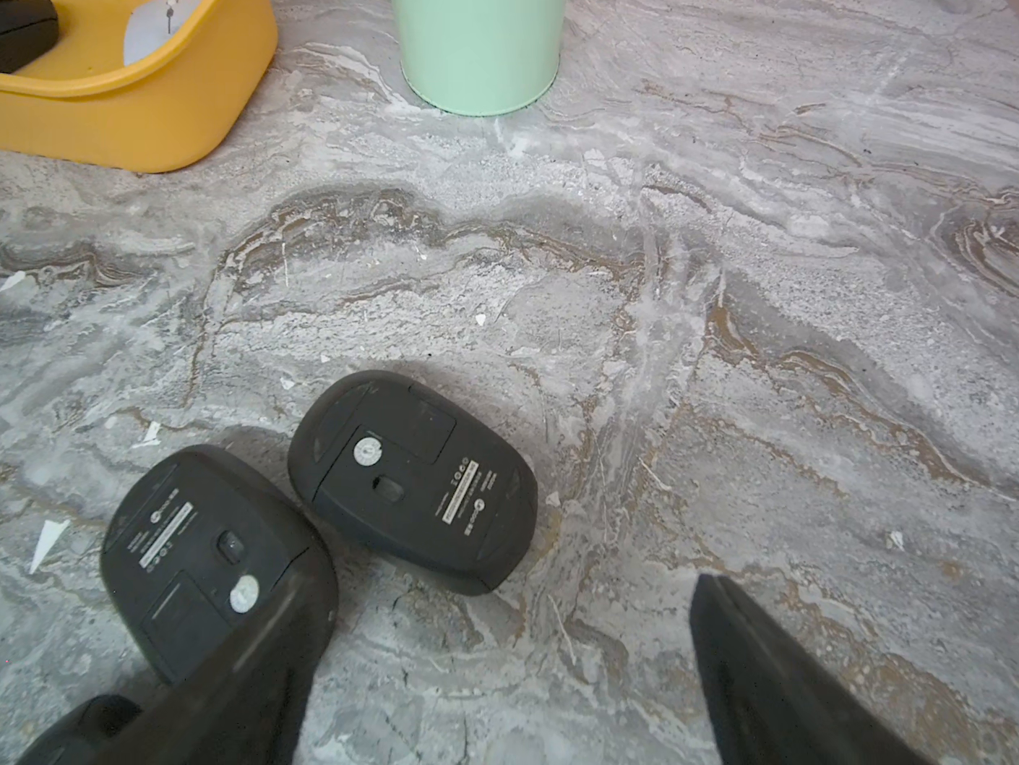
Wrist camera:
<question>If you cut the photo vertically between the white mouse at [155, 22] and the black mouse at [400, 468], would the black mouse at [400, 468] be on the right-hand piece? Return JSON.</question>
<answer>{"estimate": "yes"}</answer>
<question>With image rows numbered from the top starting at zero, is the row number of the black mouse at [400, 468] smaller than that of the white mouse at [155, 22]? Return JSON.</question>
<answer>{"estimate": "no"}</answer>
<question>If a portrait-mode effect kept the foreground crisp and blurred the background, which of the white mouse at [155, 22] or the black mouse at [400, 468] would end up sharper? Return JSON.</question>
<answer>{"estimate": "the black mouse"}</answer>
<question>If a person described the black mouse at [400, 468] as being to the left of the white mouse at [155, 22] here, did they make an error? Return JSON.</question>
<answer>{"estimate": "yes"}</answer>
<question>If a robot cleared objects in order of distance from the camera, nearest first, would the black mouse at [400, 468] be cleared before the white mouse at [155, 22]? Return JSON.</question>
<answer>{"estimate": "yes"}</answer>
